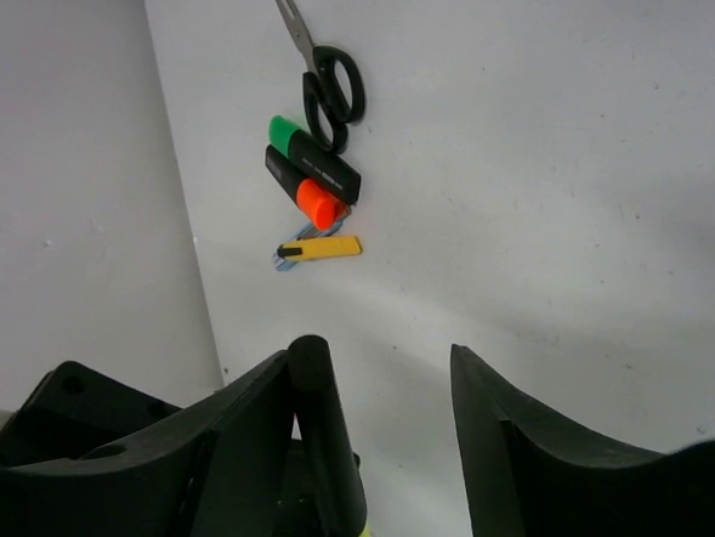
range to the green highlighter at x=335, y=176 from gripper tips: 0.20 m
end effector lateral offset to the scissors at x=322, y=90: left: 0.04 m
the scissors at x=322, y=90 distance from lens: 0.32 m
